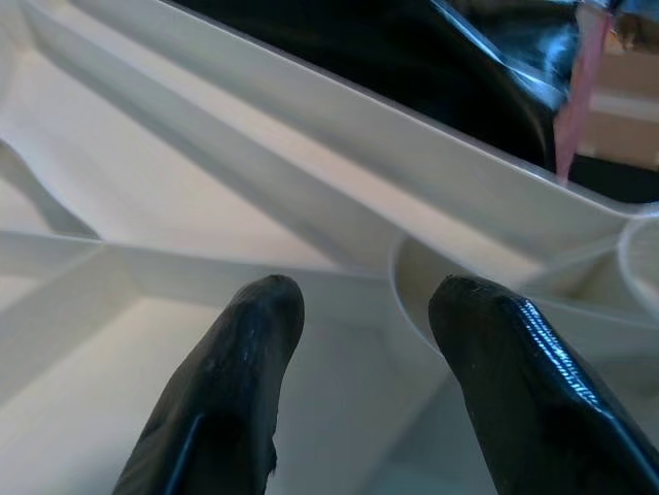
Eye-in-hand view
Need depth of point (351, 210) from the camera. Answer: Close to 14.6cm.
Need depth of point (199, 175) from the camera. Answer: Close to 16.5cm.
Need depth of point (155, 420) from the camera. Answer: Close to 6.1cm.
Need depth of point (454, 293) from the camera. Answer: Close to 8.8cm.
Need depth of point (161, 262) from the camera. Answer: Close to 13.7cm.
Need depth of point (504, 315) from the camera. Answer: Close to 7.2cm.
